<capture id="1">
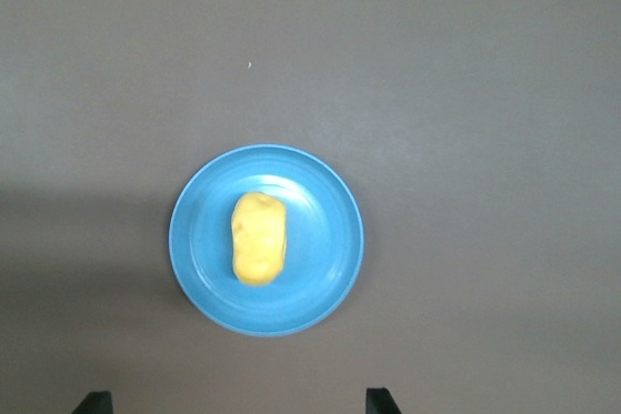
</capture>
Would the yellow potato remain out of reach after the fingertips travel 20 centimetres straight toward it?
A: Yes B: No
A: Yes
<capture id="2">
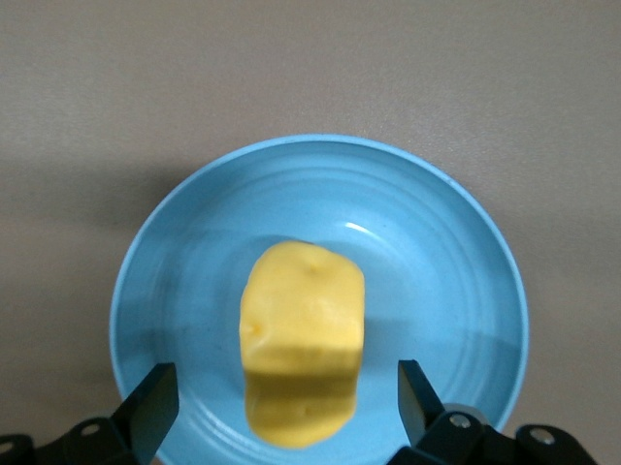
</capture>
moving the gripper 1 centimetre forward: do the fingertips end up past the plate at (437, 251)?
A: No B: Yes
A: No
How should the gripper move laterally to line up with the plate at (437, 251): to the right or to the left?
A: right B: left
A: right
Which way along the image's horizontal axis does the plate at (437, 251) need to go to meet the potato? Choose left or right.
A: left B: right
A: left
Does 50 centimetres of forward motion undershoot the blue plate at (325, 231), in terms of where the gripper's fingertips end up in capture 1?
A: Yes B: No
B: No
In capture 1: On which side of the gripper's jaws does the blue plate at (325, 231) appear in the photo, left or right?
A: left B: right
B: right
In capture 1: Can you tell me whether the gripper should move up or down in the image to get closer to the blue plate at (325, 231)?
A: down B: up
B: up
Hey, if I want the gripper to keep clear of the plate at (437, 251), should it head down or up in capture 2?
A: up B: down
B: down
